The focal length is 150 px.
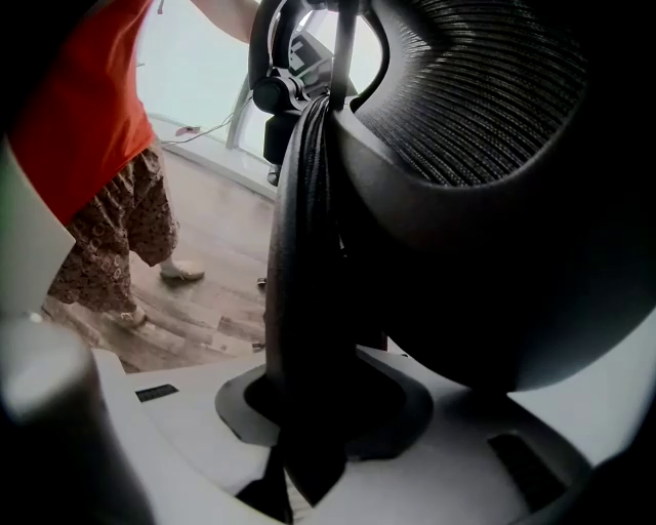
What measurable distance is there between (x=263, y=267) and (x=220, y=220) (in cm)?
45.3

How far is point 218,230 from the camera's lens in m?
0.898

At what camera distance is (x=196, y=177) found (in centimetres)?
90.1

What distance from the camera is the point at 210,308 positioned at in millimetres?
706

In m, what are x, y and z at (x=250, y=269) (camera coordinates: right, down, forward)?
(-0.511, 0.039, 0.936)

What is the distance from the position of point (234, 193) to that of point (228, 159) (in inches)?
13.80

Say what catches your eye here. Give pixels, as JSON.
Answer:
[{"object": "mesh", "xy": [483, 93]}]

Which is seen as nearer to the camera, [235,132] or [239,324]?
[239,324]

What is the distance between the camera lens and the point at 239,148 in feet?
3.769

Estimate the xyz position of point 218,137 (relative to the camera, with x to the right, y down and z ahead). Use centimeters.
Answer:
(-104.8, -118.3, 103.4)

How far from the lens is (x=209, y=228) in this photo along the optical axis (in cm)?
86.2

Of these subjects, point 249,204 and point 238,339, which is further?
point 249,204

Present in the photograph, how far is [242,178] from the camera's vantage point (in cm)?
109.2

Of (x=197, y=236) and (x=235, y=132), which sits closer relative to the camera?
(x=197, y=236)

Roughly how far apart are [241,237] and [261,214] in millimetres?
280

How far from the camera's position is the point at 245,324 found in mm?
783

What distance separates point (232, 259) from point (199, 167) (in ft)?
2.975

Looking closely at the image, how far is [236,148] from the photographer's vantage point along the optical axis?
113.5cm
